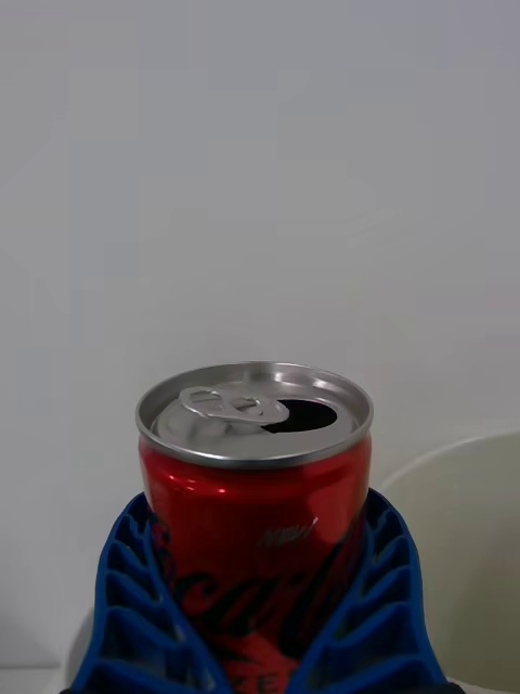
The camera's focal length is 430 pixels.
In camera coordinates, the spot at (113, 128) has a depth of 14.1 in.
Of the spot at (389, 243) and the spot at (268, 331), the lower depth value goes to the spot at (389, 243).
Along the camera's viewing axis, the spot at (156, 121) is 13.7 in out.
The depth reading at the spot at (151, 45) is 13.0 in.
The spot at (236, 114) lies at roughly 12.8 in from the camera.
